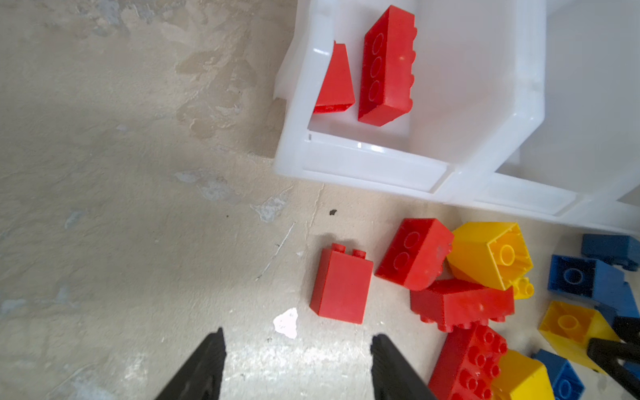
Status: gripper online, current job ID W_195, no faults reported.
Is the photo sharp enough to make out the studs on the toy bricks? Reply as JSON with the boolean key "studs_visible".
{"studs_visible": true}
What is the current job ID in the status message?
The job ID is W_195.
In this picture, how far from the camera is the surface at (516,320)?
About 0.248 metres.
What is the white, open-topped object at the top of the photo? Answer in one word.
Bin
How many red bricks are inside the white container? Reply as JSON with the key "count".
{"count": 2}
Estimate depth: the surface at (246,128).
About 0.171 metres.
